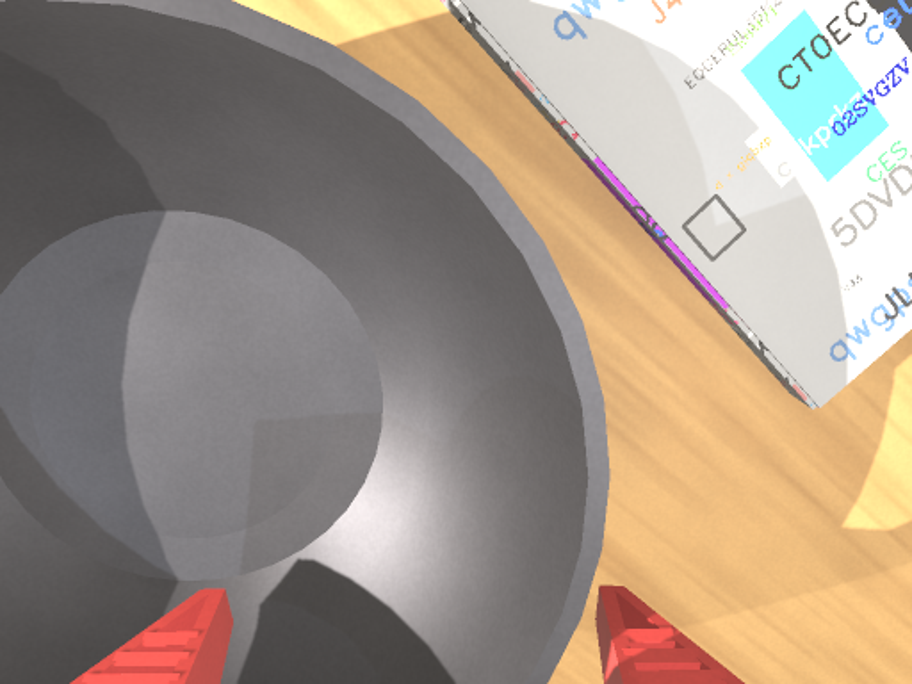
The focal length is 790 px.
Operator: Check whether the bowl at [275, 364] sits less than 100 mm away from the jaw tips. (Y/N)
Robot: Y
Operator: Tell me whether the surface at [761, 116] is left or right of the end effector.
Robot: right
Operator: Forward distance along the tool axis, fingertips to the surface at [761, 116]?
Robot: approximately 36 mm
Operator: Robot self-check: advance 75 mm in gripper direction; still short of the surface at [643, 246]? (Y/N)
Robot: N
